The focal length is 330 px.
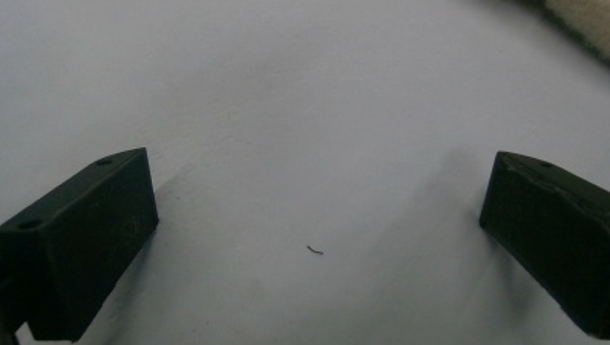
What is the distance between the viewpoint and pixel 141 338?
0.269 ft

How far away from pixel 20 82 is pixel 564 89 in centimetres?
19.0

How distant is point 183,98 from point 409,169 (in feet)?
0.25

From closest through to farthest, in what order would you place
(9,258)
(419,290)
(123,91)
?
(9,258) < (419,290) < (123,91)

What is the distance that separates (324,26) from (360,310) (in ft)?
0.33

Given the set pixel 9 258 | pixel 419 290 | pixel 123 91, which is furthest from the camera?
pixel 123 91

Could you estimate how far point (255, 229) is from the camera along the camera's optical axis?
0.308 ft

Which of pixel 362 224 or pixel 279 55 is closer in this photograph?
pixel 362 224

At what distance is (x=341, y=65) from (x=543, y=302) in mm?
94

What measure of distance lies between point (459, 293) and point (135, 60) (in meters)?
0.13

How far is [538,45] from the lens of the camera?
12.7 cm

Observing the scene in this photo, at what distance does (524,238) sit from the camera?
0.07 metres

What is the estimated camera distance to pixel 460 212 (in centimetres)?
9.9

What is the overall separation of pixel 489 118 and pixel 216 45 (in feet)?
0.32

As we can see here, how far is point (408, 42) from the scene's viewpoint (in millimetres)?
125

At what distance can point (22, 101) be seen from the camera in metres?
0.11

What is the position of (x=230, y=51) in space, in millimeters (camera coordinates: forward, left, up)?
(119, 27, 44)

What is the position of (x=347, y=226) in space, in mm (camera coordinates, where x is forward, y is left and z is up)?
(96, -12, -15)

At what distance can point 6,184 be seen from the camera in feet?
0.32

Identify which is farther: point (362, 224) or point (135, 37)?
point (135, 37)

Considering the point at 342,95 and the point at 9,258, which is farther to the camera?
the point at 342,95

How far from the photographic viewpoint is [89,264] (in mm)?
61

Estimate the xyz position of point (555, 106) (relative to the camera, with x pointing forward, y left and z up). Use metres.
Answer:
(0.116, -0.087, 0.023)
